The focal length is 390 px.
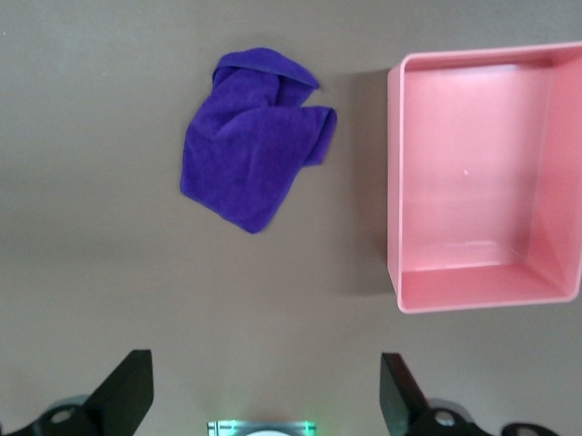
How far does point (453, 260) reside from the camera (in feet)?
1.958

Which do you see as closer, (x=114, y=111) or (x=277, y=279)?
(x=114, y=111)

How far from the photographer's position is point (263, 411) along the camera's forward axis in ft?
2.276

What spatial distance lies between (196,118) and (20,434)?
451mm

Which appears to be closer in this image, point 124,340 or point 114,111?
point 114,111

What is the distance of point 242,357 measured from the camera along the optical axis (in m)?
0.657

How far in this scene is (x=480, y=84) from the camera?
0.518 meters

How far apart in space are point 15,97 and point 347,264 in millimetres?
521

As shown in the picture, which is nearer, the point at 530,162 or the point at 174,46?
the point at 174,46

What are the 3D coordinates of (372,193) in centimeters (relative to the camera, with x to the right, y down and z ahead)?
(11.9, -3.6, 56.7)

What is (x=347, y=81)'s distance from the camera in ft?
1.707

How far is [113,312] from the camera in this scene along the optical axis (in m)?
0.629

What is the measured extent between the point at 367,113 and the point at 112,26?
0.351 meters

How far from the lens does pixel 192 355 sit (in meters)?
0.655

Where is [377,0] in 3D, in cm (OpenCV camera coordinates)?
(10.9, -27.6, 48.8)

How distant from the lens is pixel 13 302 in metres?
0.622

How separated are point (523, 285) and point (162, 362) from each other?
0.578 m

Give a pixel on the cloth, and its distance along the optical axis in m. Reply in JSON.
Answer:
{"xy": [252, 142], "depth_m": 0.518}
